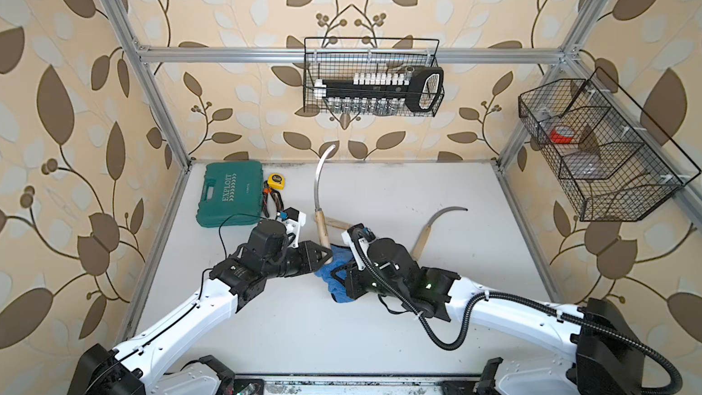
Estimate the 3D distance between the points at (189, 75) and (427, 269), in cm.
86.5
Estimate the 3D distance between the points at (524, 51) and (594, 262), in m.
0.590
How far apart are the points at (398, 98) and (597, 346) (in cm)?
65.9
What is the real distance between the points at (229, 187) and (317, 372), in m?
0.613
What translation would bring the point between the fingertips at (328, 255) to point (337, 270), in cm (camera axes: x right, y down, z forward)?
2.0, 3.0, -2.9
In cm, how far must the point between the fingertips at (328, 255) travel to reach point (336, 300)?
11.7
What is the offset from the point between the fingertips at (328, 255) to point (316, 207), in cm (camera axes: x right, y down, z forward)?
-2.9, -11.0, 3.3
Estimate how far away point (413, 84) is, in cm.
83.7
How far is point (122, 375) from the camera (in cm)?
44.1
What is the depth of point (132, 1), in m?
0.850
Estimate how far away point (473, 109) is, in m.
1.096
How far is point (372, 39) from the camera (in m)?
0.918
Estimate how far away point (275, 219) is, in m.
0.653
